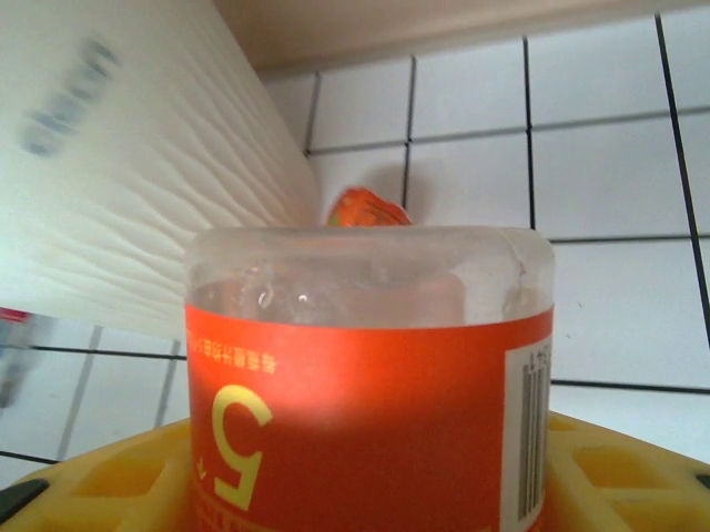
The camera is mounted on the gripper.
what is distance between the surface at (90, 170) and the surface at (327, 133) It comes to 26.6 centimetres.
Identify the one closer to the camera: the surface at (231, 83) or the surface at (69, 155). The surface at (69, 155) is nearer the lens.
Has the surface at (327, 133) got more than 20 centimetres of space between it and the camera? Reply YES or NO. YES
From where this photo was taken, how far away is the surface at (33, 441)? It's about 40.5 centimetres away.
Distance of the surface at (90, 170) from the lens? Approximately 18.4 centimetres.
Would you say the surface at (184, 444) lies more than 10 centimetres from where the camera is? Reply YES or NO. NO
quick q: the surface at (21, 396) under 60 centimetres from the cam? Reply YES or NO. YES
